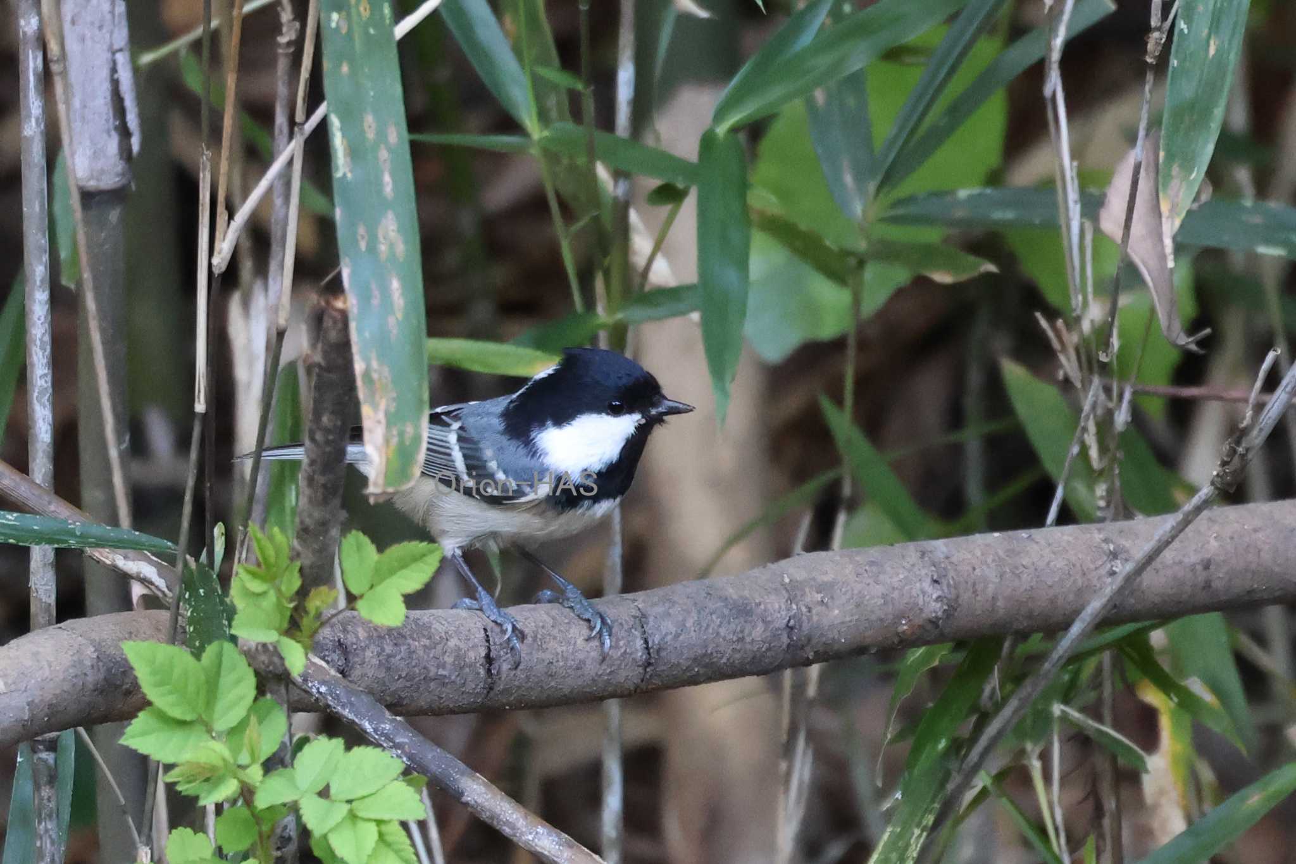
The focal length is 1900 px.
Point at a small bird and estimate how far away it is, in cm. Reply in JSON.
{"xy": [531, 469], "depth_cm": 46.5}
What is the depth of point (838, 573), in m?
0.395
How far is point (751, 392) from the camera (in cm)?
56.3
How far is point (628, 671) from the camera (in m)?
0.376
